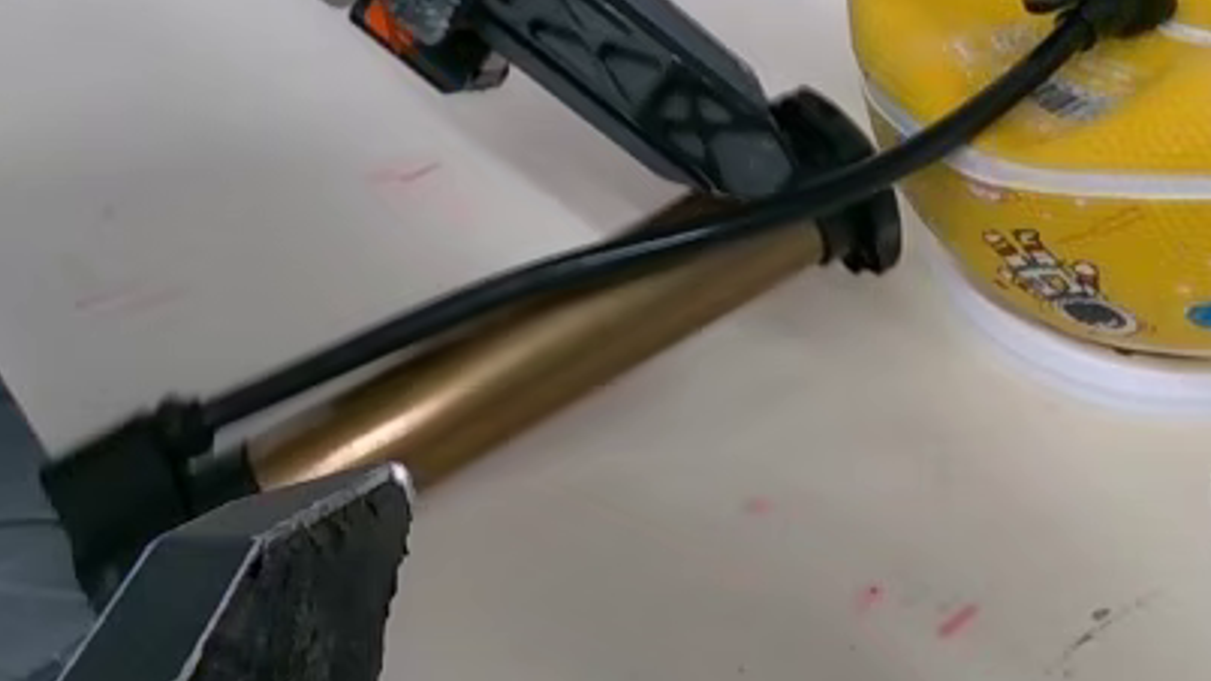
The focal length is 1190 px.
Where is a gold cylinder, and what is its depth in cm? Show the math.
Pixel: (444, 405)
Opposite edges: (512, 308), (563, 404)
Apparent span = √((563 − 512)² + (404 − 308)²) = 109 px
Actual span ≈ 2.4 cm
Depth = focal length × actual span ÷ apparent span = 1190 × 2.4 ÷ 109 = 26.2 cm
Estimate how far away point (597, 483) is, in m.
0.27
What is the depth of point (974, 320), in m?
0.31
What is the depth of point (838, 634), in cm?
24.5
